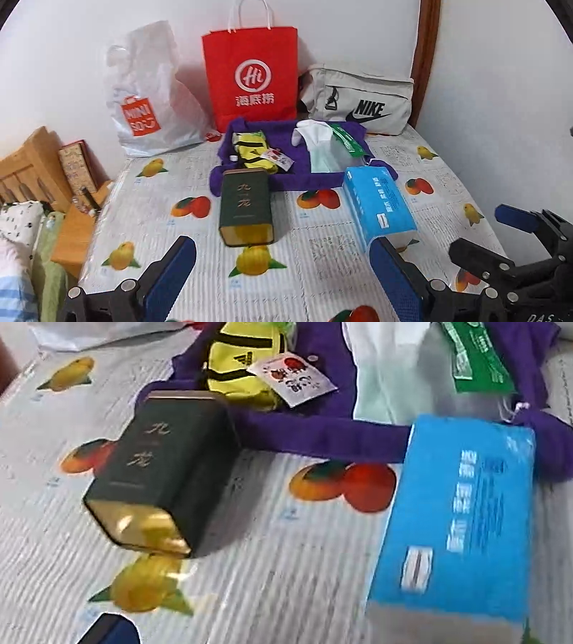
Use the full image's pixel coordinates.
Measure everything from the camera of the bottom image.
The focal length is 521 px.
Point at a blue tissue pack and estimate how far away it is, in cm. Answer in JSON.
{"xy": [457, 521], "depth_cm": 30.2}
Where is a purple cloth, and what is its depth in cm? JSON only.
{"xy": [318, 425], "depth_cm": 40.8}
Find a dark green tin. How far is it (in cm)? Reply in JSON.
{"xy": [162, 484], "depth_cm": 33.9}
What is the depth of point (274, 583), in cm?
35.3
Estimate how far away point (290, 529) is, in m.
0.384
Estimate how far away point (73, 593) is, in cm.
35.2
